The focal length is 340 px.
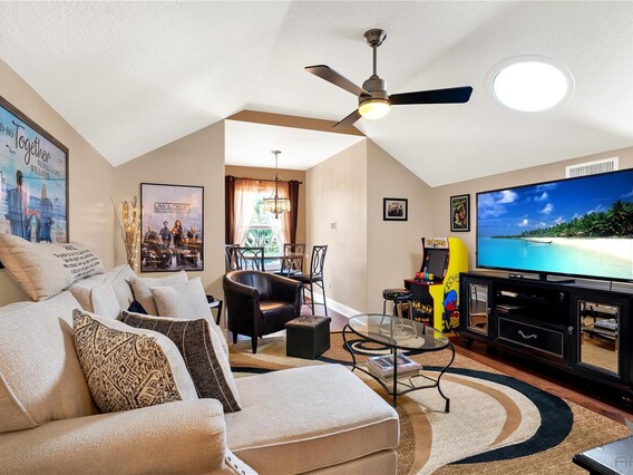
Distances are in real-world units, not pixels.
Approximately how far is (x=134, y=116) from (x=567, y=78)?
129 inches

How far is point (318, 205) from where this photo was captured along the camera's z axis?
20.9 feet

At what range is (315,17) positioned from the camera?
2.30 metres

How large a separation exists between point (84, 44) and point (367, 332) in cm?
239

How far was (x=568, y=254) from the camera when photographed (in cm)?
302

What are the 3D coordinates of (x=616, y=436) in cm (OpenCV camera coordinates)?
(175, 116, 201)

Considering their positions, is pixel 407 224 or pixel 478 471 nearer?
pixel 478 471

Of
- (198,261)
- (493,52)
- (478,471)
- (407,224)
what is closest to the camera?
(478,471)

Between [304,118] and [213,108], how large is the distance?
4.30ft

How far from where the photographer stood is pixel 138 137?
10.1 ft

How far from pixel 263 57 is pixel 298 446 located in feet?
8.46

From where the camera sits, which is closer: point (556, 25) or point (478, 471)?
point (478, 471)

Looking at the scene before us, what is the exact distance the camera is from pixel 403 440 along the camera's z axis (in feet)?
6.48

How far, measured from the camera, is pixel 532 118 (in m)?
3.01

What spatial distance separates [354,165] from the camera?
16.4 feet

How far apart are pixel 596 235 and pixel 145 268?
427cm

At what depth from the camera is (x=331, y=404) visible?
1433 mm

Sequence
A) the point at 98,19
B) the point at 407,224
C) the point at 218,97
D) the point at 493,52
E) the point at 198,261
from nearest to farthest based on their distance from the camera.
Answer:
the point at 98,19 < the point at 493,52 < the point at 218,97 < the point at 198,261 < the point at 407,224

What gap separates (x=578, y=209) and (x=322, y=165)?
155 inches

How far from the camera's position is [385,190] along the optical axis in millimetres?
4745

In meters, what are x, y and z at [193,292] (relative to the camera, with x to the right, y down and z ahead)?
(-0.89, 0.40, 2.49)

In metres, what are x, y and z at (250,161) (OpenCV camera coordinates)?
(-1.17, -1.35, 6.07)
